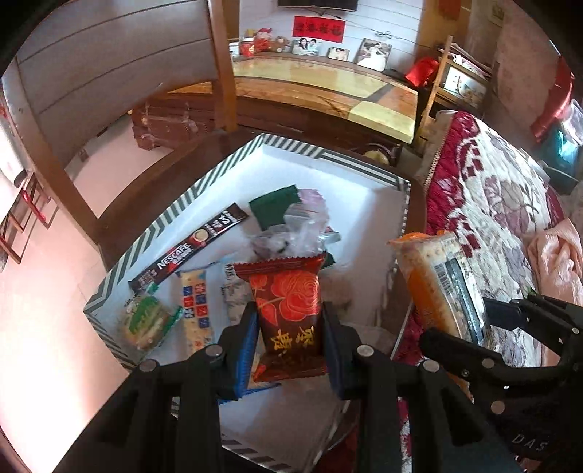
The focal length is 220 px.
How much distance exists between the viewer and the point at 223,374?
0.223ft

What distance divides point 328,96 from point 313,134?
12.4 centimetres

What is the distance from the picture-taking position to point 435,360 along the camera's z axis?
94 millimetres

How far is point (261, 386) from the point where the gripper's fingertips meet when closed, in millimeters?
65

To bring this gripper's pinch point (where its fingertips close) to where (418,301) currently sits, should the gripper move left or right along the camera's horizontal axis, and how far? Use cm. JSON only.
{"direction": "right", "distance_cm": 7.4}

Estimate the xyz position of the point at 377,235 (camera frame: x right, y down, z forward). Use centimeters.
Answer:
(10.0, -1.7, 23.7)

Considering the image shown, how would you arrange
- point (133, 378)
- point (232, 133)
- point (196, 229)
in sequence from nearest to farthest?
point (133, 378)
point (196, 229)
point (232, 133)

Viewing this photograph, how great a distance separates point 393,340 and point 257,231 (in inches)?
6.84

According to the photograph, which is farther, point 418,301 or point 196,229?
point 196,229

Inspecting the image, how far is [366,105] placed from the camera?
480mm

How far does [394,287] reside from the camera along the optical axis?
0.677 ft

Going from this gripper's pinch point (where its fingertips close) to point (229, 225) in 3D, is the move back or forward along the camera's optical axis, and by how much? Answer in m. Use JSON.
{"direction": "forward", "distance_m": 0.097}

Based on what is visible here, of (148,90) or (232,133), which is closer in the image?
(148,90)

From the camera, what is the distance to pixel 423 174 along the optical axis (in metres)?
0.396

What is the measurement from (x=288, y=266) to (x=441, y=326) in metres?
0.093

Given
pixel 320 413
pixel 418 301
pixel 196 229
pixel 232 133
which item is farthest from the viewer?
pixel 232 133

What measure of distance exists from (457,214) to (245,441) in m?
0.416

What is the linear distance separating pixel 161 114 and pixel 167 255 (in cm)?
99.0

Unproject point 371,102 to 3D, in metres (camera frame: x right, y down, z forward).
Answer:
(0.237, -0.426, 0.506)

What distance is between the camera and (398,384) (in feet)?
0.204

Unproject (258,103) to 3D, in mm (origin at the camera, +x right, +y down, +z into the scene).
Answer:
(-85, -425, 540)

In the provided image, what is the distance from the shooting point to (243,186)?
0.271 metres

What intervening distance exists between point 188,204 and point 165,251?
0.059 m

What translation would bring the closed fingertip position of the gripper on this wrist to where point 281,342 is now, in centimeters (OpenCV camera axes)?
(-0.3, 0.9, -3.0)

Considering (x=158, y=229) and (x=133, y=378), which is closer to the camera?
(x=133, y=378)

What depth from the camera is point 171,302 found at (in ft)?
0.593

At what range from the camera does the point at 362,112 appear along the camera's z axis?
442mm
